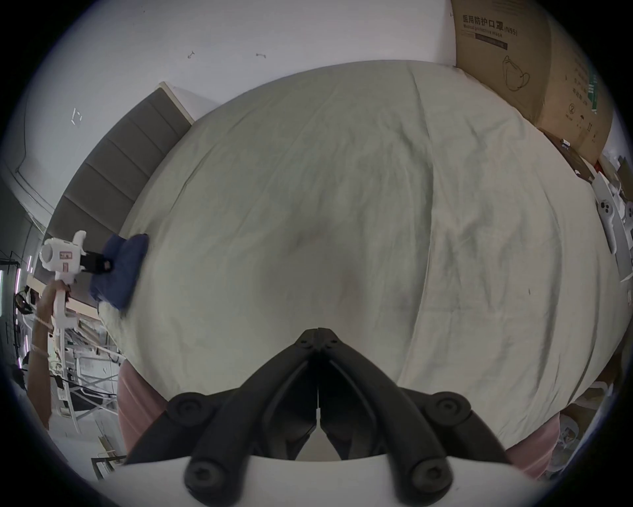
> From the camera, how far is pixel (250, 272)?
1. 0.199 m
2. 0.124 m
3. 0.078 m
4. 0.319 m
1
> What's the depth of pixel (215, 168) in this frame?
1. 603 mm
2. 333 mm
2
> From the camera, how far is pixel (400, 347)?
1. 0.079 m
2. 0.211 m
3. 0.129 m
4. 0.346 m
3
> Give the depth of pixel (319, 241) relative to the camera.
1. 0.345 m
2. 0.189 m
2
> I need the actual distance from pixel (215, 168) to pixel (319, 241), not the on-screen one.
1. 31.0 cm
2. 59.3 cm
1
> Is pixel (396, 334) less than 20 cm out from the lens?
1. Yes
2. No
1
